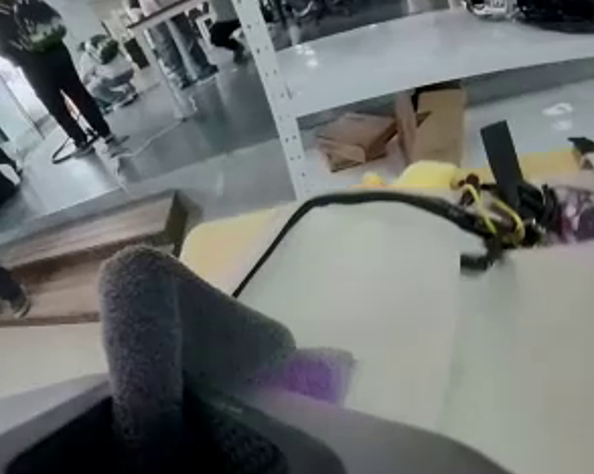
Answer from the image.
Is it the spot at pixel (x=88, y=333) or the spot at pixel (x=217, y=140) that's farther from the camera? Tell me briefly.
The spot at pixel (x=217, y=140), I'd say.
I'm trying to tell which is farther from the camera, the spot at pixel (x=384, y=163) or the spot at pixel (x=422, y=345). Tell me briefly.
The spot at pixel (x=384, y=163) is more distant.
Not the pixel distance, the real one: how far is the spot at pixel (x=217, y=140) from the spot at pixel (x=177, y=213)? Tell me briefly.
The distance is about 0.48 m.
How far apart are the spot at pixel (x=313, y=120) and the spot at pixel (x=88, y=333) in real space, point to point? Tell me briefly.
1.46 m
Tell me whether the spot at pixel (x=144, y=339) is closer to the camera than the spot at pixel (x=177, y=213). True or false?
True.
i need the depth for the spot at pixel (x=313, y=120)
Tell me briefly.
Depth: 1.44 m.
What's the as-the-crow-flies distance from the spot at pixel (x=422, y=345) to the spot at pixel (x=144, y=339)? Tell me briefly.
About 0.12 m apart.
